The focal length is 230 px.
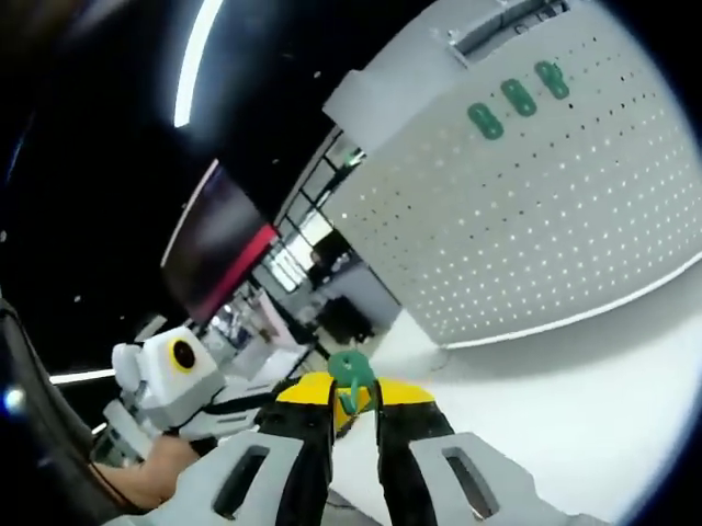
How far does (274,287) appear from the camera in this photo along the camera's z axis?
17.503 ft

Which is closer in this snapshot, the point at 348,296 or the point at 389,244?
the point at 389,244

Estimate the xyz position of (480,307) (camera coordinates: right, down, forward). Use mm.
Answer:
(203, 59, 334)

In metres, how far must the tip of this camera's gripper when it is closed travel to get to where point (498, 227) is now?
0.234

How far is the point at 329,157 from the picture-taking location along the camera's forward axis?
3739 millimetres

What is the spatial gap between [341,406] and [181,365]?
0.120 meters

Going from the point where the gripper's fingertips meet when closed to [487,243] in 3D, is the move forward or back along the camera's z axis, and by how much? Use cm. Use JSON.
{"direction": "forward", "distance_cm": 14.2}

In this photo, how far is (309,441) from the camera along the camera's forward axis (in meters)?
0.058

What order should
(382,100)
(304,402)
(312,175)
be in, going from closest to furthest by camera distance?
(304,402), (382,100), (312,175)

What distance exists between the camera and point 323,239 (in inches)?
122.51

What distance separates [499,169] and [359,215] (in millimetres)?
222

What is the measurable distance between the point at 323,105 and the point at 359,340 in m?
3.142

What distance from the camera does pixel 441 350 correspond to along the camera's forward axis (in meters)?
0.450

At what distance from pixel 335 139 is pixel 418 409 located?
4073 mm

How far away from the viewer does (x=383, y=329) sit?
8.989 ft

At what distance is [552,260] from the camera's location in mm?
221

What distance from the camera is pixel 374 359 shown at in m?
0.612

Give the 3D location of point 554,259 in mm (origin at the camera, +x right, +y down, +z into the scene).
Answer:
(257, -16, 219)

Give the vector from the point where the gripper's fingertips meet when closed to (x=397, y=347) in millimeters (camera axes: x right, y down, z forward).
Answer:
(100, 147, 456)

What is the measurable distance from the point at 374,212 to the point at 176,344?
0.305 metres

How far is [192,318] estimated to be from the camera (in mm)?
803

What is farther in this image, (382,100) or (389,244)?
(382,100)

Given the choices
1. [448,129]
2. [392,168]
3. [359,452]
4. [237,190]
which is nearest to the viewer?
[448,129]

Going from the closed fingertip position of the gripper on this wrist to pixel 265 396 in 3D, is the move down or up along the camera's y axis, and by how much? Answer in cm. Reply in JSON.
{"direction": "down", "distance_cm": 3.5}

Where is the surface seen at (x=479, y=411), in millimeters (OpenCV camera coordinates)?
(184, 208, 262)

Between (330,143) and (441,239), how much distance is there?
3.897 meters

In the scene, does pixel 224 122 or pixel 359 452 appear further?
pixel 224 122
